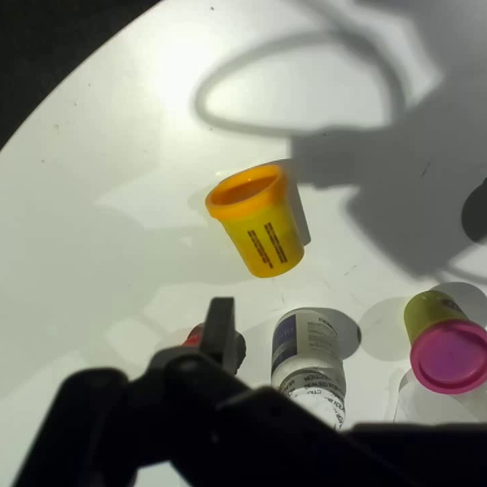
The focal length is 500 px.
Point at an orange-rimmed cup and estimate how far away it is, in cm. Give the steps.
Pixel: (263, 230)
Opposite edges: (243, 170), (274, 276)
Size in the image = √((274 - 243)² + (276 - 170)²) = 110 px
Real size ≈ 6.9 cm
Depth = focal length × real size / size in the image = 500 × 6.9 / 110 = 31.4 cm
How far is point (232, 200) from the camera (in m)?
0.30
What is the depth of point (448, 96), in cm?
29.5
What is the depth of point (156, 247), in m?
0.34
